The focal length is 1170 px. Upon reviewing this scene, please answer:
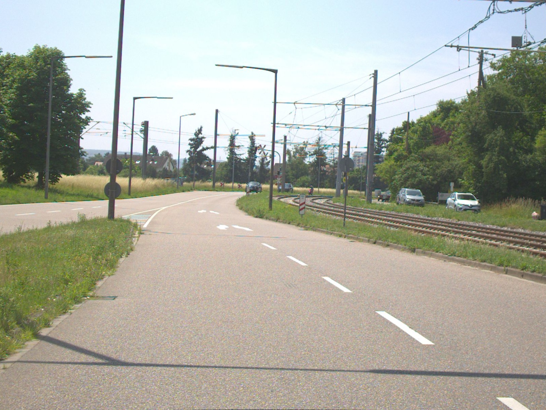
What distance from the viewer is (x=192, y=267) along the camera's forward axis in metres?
21.7

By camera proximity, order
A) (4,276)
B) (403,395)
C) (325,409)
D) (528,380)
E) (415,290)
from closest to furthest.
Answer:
(325,409)
(403,395)
(528,380)
(4,276)
(415,290)

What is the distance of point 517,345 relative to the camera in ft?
37.8

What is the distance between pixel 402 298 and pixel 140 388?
8.32 meters

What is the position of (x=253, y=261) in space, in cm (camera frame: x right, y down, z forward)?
(-41, 114, 2399)

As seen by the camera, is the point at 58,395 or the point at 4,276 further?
the point at 4,276

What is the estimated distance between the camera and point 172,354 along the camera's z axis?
10.5m

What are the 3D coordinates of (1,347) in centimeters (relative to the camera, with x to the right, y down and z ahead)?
(-233, 122, 1003)

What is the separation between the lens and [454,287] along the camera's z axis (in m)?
18.8

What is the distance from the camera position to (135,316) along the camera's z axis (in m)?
13.6

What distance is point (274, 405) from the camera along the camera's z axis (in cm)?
812

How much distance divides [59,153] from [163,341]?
61309 mm

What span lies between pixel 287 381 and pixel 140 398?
1.33m

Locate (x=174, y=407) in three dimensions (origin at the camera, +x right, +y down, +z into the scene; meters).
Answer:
(-0.67, 1.37, 7.97)

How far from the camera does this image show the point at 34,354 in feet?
34.0

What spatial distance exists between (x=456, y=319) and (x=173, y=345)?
4258 millimetres

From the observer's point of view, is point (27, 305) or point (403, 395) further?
point (27, 305)

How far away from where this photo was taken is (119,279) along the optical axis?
61.7 ft

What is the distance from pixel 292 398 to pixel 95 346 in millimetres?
3044

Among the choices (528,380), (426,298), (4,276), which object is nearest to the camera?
(528,380)

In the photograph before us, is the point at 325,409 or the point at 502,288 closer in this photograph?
the point at 325,409

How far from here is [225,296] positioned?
1639 centimetres

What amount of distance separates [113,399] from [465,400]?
253cm
